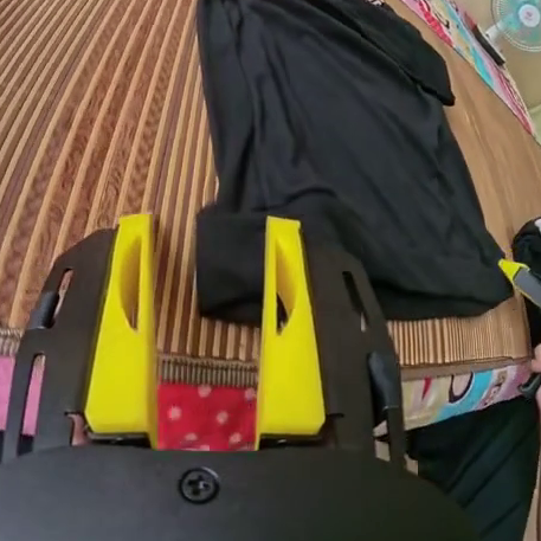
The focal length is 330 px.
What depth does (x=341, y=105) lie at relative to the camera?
282 millimetres

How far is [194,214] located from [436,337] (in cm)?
24.9

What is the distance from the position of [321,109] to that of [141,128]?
0.526 feet

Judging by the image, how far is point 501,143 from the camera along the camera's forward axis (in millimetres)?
678

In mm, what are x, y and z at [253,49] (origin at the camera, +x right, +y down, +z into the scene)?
(-9, -183, 238)

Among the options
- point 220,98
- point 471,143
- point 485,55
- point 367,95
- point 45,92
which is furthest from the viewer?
point 485,55

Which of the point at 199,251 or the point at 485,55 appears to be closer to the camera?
the point at 199,251

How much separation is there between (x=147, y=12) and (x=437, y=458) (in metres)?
0.750

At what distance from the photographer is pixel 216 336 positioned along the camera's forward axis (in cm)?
17.6

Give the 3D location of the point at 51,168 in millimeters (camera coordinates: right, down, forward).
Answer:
(-114, -51, 144)

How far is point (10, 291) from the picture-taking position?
122 millimetres

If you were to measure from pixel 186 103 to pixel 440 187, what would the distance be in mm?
288

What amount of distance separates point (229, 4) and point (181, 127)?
0.163 meters

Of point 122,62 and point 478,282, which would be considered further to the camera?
point 478,282

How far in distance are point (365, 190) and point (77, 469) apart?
270 millimetres

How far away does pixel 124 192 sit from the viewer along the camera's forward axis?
0.541ft

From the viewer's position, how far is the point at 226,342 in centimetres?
17.8

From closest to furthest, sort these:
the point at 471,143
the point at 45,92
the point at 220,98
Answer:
the point at 45,92 < the point at 220,98 < the point at 471,143

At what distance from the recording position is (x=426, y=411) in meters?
0.300

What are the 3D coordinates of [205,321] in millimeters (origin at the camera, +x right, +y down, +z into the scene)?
(-34, 28, 174)

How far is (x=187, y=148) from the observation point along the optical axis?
0.193 meters

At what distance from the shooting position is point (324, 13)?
0.287m

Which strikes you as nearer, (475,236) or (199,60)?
(199,60)
